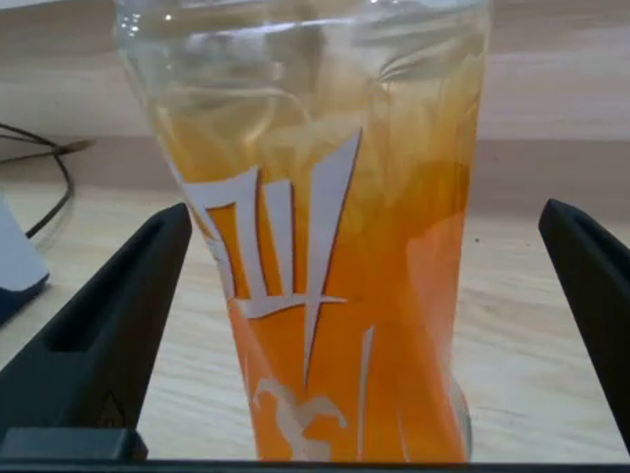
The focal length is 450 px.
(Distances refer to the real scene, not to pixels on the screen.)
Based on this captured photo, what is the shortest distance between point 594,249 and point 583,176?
0.796 feet

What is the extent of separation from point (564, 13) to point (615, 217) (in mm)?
160

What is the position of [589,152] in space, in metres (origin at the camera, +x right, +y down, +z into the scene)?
(0.205, -0.063, 0.328)

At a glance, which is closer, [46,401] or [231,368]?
[46,401]

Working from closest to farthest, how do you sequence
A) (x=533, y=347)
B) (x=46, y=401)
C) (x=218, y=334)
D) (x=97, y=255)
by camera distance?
(x=46, y=401), (x=533, y=347), (x=218, y=334), (x=97, y=255)

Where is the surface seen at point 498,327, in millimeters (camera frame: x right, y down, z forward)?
(85, 42, 207)

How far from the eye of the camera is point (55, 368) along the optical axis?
7.5 cm

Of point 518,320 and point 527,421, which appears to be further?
point 518,320

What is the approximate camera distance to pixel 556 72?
33.5 centimetres

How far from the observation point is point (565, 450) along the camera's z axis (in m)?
0.16

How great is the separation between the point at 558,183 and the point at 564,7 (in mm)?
130

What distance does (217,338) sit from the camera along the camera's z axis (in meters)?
0.23

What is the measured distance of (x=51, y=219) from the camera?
1.256 ft

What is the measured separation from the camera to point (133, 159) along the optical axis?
48.3cm

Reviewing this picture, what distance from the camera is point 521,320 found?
0.681ft

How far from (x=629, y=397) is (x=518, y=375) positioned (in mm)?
109

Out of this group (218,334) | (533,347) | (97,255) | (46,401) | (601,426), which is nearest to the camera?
(46,401)

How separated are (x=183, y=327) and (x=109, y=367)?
0.17 m

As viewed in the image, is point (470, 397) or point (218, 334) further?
point (218, 334)

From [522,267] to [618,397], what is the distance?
0.16 m

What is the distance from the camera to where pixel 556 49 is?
32.8 centimetres

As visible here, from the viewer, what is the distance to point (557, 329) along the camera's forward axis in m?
0.20

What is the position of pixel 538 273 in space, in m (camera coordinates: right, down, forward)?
(0.117, 0.019, 0.231)
